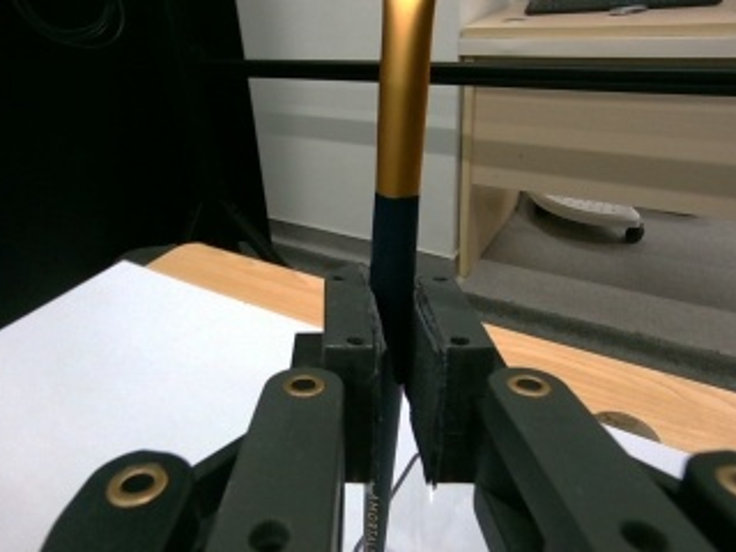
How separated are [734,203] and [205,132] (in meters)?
1.278

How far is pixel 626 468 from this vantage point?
0.055 m

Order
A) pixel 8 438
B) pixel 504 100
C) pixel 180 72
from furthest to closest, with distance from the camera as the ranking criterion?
pixel 504 100 → pixel 180 72 → pixel 8 438

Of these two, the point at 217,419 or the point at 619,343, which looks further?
the point at 619,343

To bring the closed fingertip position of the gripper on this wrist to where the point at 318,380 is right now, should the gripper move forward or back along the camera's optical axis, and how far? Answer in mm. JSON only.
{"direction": "back", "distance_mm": 43}

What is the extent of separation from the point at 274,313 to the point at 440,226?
1.110 m

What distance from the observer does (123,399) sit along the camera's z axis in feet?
1.299

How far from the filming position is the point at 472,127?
1.350 m

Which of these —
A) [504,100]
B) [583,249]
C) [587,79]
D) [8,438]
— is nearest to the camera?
[8,438]

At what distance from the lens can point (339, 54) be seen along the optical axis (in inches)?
54.31

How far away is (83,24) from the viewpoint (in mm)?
1001

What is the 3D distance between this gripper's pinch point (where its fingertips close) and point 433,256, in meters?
1.501

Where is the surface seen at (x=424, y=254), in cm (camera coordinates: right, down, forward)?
(17.7, -7.0, 160.7)

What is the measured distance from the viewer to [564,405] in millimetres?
66

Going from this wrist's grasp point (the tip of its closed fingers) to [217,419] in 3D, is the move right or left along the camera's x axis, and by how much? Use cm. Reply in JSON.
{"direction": "left", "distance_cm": 11.7}

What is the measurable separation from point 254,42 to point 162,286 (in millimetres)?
1192

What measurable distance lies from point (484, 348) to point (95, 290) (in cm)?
56.1

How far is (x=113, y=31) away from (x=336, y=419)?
1274 millimetres

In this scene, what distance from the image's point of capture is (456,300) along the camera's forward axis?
93mm

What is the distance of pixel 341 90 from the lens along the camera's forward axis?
1436 mm

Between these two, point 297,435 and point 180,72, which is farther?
point 180,72

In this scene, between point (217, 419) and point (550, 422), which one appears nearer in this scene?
point (550, 422)

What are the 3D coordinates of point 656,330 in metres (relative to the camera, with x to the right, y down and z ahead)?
(0.751, 0.141, 1.338)

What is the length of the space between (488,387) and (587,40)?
3.924 ft

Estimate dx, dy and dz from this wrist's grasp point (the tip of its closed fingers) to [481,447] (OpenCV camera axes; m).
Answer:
(0.015, 0.020, -0.035)

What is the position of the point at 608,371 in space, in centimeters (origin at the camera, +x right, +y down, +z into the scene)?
(19.6, 7.8, 41.9)

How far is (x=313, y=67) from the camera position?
1104 mm
